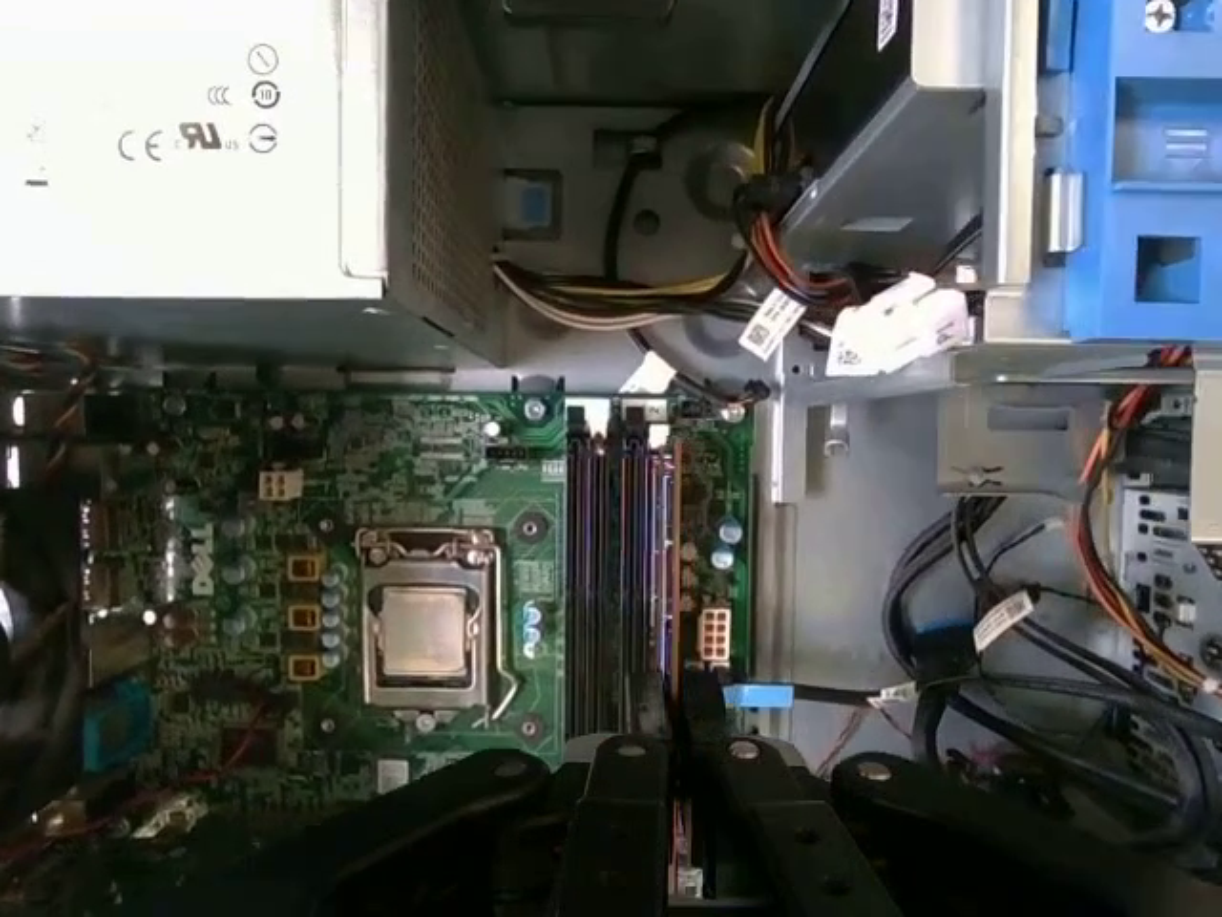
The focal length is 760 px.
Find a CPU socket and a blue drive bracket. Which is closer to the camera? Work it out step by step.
CPU socket: pixel (430, 581), depth ≈ 27.4 cm
Blue drive bracket: pixel (1135, 172), depth ≈ 12.6 cm
Depths: 12.6 < 27.4
Answer: blue drive bracket
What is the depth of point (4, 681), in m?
0.20
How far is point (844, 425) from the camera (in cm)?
27.0
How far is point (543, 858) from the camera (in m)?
0.10
